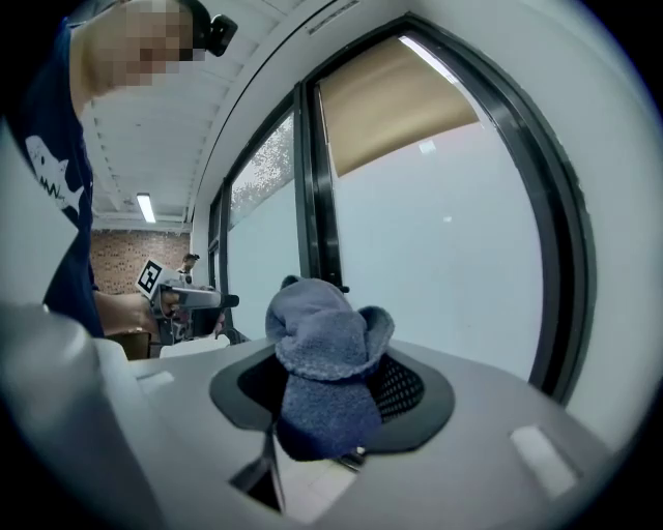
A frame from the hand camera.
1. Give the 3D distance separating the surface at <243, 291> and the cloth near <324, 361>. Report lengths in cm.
155.3cm
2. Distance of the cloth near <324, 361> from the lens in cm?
6.2cm
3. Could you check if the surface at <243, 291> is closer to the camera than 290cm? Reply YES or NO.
YES
